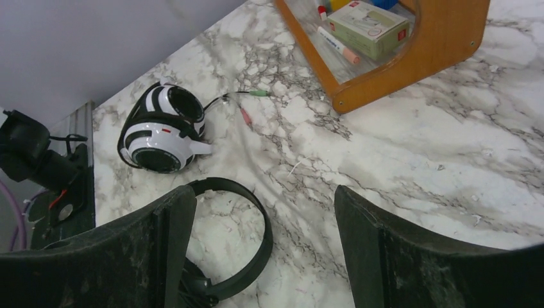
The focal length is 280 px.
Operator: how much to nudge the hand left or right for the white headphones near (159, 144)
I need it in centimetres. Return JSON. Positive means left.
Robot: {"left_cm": 14.4}
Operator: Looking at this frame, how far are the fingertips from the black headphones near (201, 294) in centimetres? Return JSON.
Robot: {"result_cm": 16.7}
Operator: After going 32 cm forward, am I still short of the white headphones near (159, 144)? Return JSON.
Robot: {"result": false}
